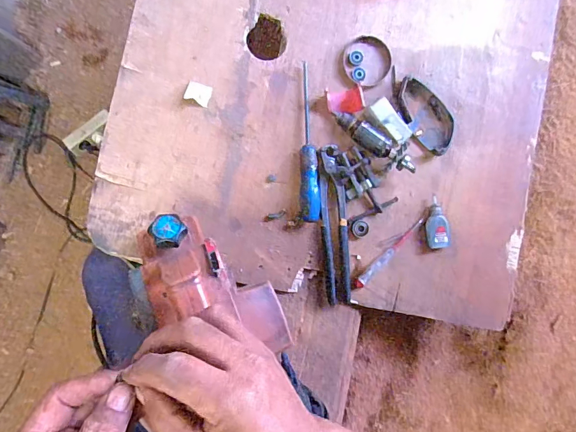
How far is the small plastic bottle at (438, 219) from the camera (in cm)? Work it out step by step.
Opposite edges: (434, 195), (439, 249)
Actual size across the view ≈ 8.2 cm
Size in the image = √((439 − 434)² + (249 − 195)²) = 54 px
Focal length ≈ 400 px
Distance from the camera = focal length × actual size / size in the image = 400 × 8.2 / 54 = 60.7 cm
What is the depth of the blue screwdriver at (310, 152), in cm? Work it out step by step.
Opposite edges: (306, 62), (306, 222)
Actual size across the view ≈ 22.5 cm
Size in the image = 222 − 62 = 160 px
Distance from the camera = focal length × actual size / size in the image = 400 × 22.5 / 160 = 56.2 cm
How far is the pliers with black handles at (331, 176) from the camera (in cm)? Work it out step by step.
Opposite edges: (325, 147), (336, 302)
Actual size across the view ≈ 22.0 cm
Size in the image = √((336 − 325)² + (302 − 147)²) = 155 px
Distance from the camera = focal length × actual size / size in the image = 400 × 22.0 / 155 = 56.8 cm
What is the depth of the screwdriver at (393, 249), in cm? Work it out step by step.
Opposite edges: (353, 288), (424, 218)
Actual size across the view ≈ 14.4 cm
Size in the image = √((424 − 353)² + (288 − 218)²) = 100 px
Distance from the camera = focal length × actual size / size in the image = 400 × 14.4 / 100 = 57.6 cm
